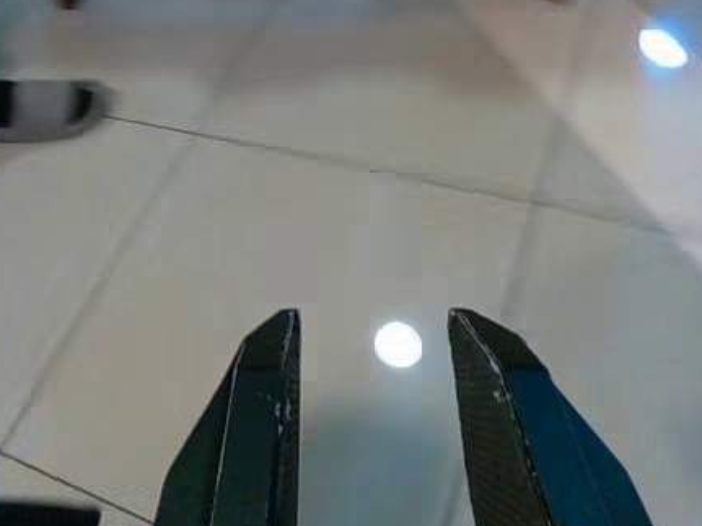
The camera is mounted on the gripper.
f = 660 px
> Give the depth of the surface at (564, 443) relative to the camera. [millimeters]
The surface at (564, 443) lies at roughly 77 mm from the camera.
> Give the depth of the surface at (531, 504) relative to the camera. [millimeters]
The surface at (531, 504) lies at roughly 76 mm from the camera.
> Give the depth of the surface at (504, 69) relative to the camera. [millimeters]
The surface at (504, 69) lies at roughly 1043 mm from the camera.
